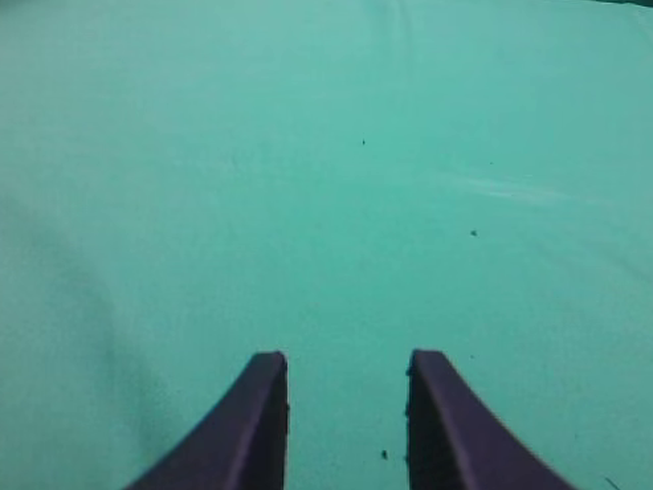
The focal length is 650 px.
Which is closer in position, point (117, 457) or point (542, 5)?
point (117, 457)

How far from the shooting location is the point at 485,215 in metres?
0.327

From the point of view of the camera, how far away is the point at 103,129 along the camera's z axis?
1.165 ft

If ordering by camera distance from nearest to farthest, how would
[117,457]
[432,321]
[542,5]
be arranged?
[117,457]
[432,321]
[542,5]

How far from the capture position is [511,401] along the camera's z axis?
243 mm

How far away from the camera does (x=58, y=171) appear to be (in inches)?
12.82

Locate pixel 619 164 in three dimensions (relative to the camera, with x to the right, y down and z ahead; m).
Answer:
(0.169, -0.046, 0.374)

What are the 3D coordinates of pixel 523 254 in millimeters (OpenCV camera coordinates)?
(93, 5, 306)

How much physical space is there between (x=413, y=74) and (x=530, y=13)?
16.1 cm

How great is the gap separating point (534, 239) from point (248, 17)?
0.901 ft

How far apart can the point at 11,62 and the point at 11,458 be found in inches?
10.67

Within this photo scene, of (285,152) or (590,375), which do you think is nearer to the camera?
(590,375)

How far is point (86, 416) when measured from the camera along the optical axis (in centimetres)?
22.6

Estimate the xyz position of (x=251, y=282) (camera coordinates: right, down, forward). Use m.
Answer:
(-0.032, 0.016, 0.279)

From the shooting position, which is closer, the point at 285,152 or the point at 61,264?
the point at 61,264

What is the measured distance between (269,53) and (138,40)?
86 mm

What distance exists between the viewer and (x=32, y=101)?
0.369m

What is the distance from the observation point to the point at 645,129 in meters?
0.407

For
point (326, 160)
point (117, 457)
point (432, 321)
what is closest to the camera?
point (117, 457)

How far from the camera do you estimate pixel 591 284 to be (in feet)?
0.969

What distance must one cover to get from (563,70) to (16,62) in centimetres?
35.9

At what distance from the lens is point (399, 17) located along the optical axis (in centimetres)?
49.7

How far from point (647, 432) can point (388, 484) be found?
100mm
